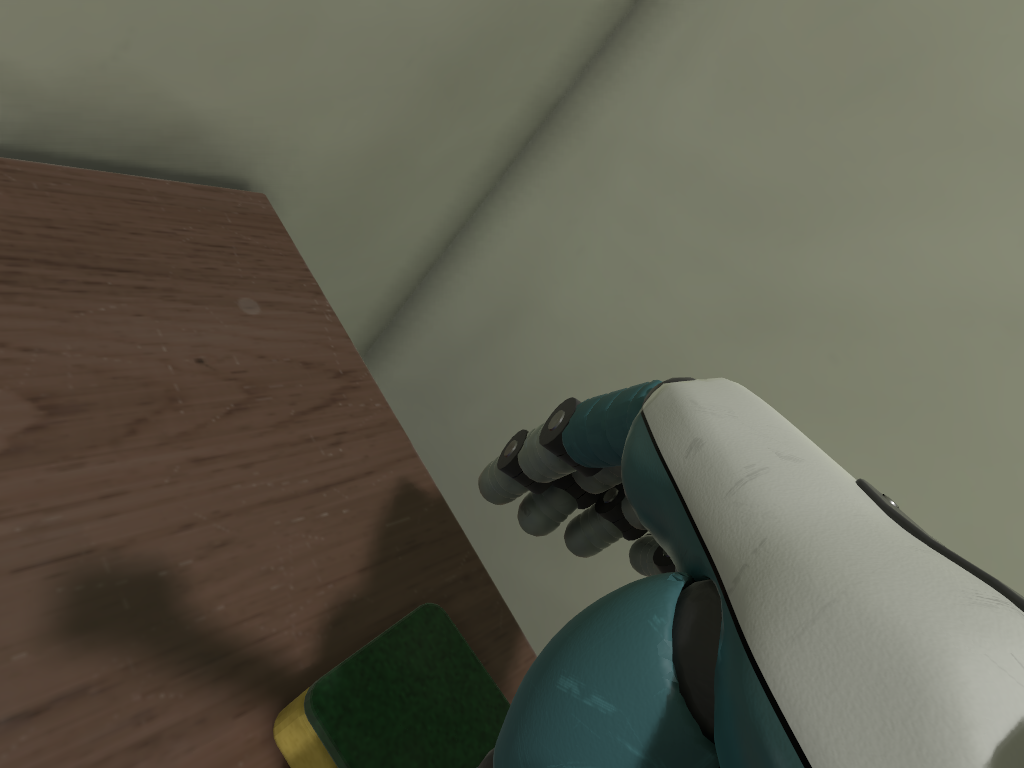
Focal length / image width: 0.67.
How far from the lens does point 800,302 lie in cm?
42.4

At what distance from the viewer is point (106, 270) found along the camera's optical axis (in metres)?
0.304

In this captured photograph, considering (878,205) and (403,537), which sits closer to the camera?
(403,537)

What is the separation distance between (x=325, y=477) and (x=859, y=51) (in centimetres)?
37.3

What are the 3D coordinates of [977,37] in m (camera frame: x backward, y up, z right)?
(-0.359, 0.180, 0.242)

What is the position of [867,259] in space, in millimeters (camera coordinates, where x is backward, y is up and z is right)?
(-400, 72, 206)

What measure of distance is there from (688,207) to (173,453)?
348mm

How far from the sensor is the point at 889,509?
0.098 meters

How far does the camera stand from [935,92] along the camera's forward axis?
37.2cm

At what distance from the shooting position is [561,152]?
0.517 metres

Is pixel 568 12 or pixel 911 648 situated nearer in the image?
pixel 911 648

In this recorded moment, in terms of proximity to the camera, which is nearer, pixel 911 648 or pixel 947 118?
pixel 911 648

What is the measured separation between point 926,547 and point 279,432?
26.9 cm

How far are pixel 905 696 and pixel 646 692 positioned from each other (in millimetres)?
33

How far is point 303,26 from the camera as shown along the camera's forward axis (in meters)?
0.349

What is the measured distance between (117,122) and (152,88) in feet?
0.081

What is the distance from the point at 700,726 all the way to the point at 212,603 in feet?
0.662

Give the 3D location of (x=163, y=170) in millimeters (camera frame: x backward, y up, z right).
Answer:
(-373, 116, -189)

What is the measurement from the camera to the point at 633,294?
1.616 feet

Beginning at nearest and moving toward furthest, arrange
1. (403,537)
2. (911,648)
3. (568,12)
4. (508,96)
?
(911,648) < (403,537) < (568,12) < (508,96)

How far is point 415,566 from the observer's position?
30.7 centimetres

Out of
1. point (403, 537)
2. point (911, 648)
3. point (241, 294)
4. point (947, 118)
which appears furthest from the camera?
point (947, 118)

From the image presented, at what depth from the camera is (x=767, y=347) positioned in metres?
0.439
